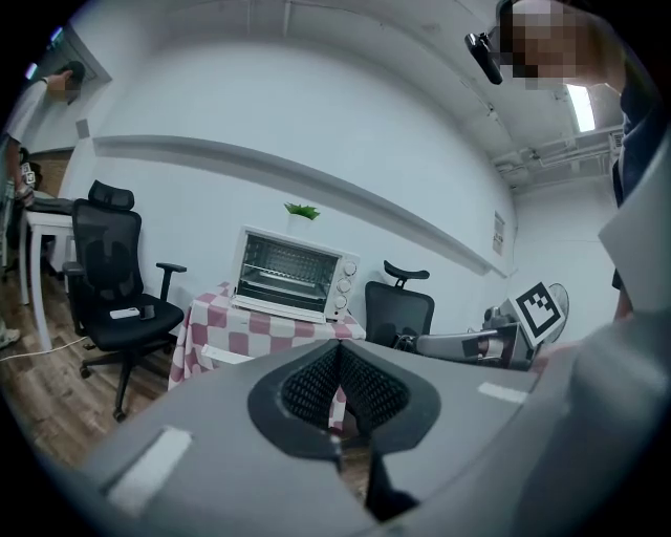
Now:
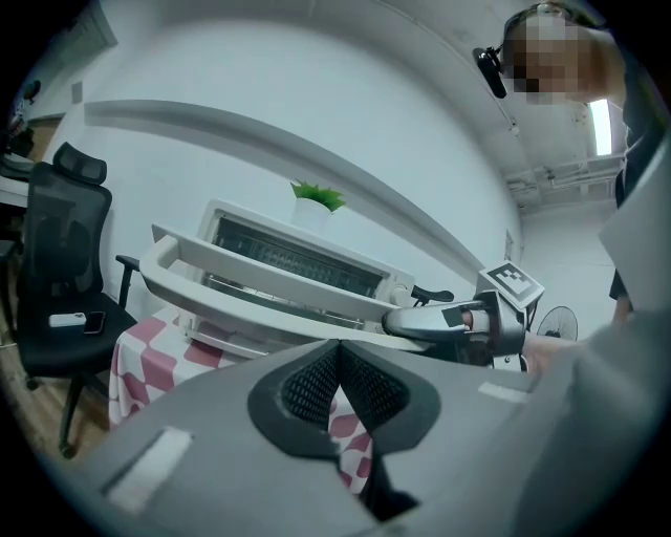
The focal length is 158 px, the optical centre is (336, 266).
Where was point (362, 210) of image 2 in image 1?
[346, 210]
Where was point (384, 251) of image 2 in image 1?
[367, 241]
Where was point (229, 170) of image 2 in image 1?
[238, 190]
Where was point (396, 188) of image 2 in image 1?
[371, 189]
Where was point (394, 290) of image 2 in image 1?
[346, 265]
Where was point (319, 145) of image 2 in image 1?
[305, 164]
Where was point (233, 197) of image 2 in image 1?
[245, 211]
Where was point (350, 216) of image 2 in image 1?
[337, 216]
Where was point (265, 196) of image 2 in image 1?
[269, 208]
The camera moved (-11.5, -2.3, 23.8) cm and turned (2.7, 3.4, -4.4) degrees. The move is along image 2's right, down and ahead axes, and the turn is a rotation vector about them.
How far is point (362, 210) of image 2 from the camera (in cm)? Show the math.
In image 1: (346, 210)
Lens distortion: small
With the camera's turn undone = (346, 210) rotated by (-2.7, -3.4, 4.4) degrees = (340, 219)
Parallax in x = 340 - 362 = -22 px
Pixels from centre = 340 - 336 = 4 px
Depth = (focal length * move right - pixels from centre * move ahead) / parallax = (158 * (-11.5) - 4 * 23.8) / (-22) = (-1817 - 95.2) / (-22) = -1912.2 / (-22) = 86.9 cm
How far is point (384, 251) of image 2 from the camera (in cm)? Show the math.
In image 1: (367, 241)
Lens distortion: small
With the camera's turn undone = (367, 241) rotated by (-2.7, -3.4, 4.4) degrees = (359, 251)
Parallax in x = 359 - 384 = -25 px
Pixels from centre = 359 - 336 = 23 px
Depth = (focal length * move right - pixels from centre * move ahead) / parallax = (158 * (-11.5) - 23 * 23.8) / (-25) = (-1817 - 547.4) / (-25) = -2364.4 / (-25) = 94.6 cm
